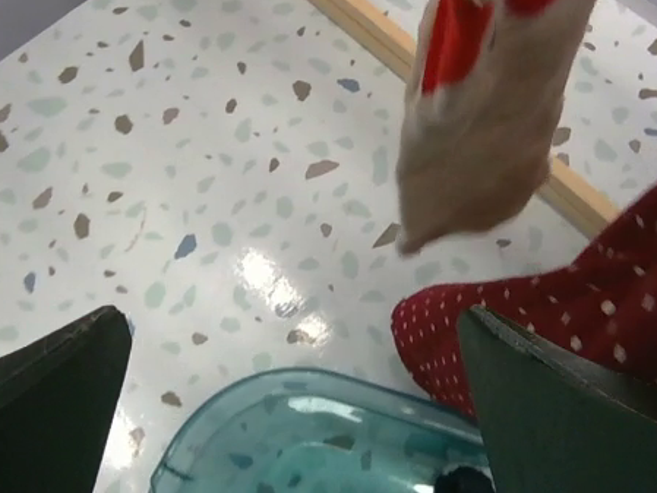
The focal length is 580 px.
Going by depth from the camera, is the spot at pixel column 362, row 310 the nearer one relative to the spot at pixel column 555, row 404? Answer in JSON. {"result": false}
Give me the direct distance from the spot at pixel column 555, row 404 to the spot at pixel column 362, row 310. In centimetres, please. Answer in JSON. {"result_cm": 30.6}
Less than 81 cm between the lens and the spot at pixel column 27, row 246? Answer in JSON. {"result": true}
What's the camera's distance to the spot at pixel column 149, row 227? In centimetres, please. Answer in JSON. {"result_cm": 42.9}
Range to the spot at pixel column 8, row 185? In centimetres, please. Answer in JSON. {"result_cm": 44.5}
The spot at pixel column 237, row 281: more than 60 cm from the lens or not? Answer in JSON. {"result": false}
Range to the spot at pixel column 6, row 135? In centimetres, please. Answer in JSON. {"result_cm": 46.1}
